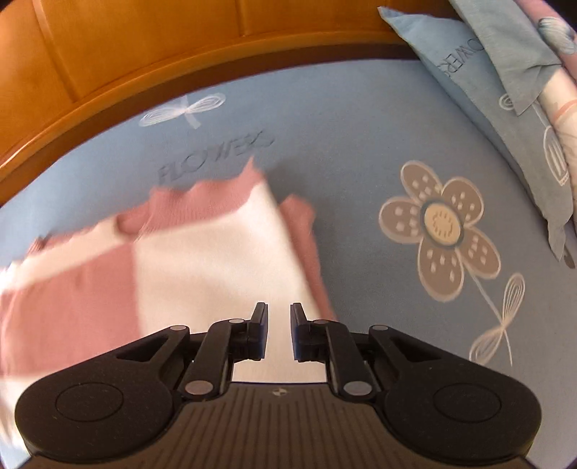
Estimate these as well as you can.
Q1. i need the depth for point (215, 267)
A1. Maybe 0.200 m.

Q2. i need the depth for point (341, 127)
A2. Maybe 0.283 m.

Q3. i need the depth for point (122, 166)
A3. Maybe 0.269 m.

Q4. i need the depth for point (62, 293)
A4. Maybe 0.192 m.

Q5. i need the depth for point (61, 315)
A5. Maybe 0.182 m.

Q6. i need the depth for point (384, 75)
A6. Maybe 0.337 m.

